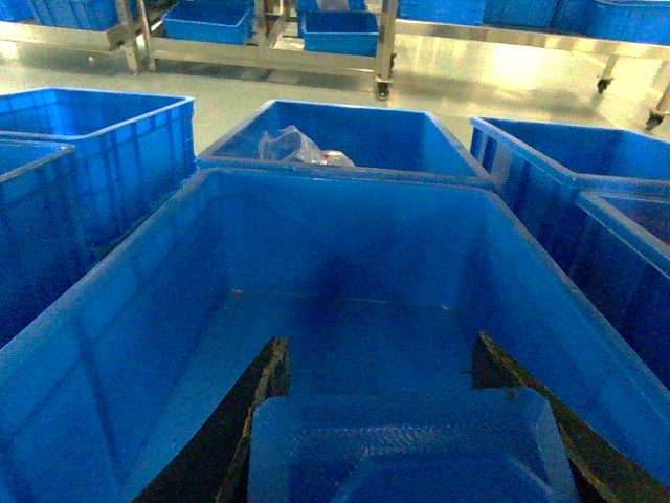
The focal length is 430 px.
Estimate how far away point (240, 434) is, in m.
0.062
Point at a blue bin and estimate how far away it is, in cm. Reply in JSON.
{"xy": [389, 447], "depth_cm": 6.2}
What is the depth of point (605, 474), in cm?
6.0
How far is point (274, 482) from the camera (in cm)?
6.4
